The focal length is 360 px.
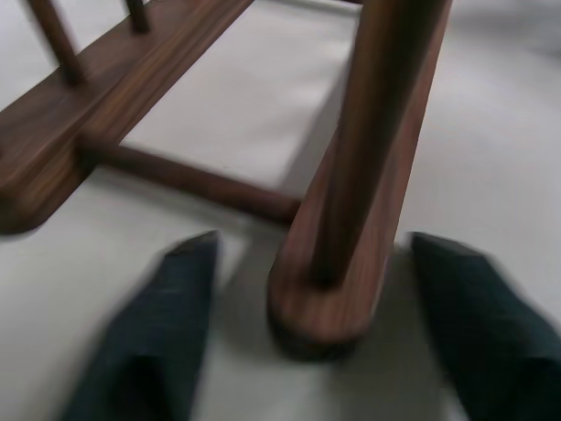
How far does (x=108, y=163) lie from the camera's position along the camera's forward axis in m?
0.117

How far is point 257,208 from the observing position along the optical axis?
0.105m

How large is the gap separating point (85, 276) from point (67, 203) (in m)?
0.030

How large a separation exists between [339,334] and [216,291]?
0.112ft

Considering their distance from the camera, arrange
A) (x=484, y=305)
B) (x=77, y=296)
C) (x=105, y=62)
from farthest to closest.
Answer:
(x=105, y=62)
(x=77, y=296)
(x=484, y=305)

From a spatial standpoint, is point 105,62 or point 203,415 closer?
point 203,415

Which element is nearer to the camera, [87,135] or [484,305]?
[484,305]

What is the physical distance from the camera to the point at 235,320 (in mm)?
90

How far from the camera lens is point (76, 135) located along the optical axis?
0.384 feet

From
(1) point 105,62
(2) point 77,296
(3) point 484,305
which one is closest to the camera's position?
(3) point 484,305

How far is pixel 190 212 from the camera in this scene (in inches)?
4.39

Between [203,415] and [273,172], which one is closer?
[203,415]

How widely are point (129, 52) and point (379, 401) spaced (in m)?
0.146

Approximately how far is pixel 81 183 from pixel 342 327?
0.096 meters

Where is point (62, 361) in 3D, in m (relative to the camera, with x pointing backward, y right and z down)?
(-0.083, -0.051, 0.035)

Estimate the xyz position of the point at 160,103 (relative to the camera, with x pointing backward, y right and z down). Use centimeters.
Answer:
(-14.7, -4.9, -4.4)

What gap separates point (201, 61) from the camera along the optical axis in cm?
16.7

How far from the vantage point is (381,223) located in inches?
3.61

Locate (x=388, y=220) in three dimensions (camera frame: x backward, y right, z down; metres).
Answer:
(-0.093, 0.028, 0.002)

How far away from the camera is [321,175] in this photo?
0.342ft

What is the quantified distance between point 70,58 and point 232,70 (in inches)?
2.55

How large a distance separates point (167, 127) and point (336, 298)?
95 millimetres

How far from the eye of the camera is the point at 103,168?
12.3 centimetres
